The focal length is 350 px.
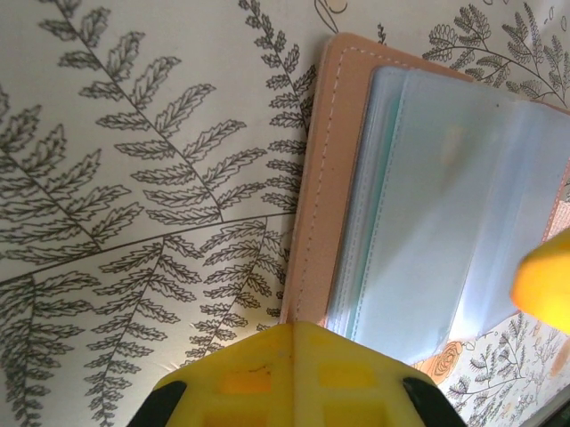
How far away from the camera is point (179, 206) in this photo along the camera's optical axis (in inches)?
2.82

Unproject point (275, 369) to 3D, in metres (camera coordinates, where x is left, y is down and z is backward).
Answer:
(0.002, 0.031, -0.068)

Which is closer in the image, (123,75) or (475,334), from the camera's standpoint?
(123,75)

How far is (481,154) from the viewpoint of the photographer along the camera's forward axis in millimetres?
112

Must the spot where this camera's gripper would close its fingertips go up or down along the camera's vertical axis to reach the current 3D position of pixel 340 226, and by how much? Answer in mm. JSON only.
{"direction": "up", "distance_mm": 31}

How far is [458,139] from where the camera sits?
10.3cm

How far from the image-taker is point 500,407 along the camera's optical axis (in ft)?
0.804

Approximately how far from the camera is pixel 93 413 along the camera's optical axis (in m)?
0.074

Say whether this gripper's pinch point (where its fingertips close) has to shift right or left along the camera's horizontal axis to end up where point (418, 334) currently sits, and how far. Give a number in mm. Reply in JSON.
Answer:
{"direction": "right", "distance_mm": 44}

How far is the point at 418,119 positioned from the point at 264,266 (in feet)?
0.184

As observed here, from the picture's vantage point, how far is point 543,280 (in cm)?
9.4

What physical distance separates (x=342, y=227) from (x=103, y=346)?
0.061 metres

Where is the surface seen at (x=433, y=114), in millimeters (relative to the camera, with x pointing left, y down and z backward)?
(-40, -27, -94)

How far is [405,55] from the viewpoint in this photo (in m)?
0.090

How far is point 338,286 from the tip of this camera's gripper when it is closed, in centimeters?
1.9

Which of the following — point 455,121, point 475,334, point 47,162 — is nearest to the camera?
point 47,162

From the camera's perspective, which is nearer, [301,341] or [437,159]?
[301,341]

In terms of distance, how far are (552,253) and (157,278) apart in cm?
10.1

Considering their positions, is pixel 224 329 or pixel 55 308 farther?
pixel 224 329

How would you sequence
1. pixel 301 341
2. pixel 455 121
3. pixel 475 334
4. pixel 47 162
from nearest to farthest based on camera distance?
pixel 47 162 < pixel 301 341 < pixel 455 121 < pixel 475 334

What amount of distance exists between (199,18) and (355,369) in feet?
0.246

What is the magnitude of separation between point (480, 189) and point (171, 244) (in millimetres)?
102

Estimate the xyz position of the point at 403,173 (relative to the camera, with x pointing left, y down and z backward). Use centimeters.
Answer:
(-3.2, -1.1, -9.5)

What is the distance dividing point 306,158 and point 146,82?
0.127ft

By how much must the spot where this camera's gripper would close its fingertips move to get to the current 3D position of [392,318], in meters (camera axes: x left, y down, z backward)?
(-0.032, 0.000, -0.018)

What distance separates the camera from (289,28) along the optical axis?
0.242 ft

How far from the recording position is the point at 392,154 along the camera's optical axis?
0.299 feet
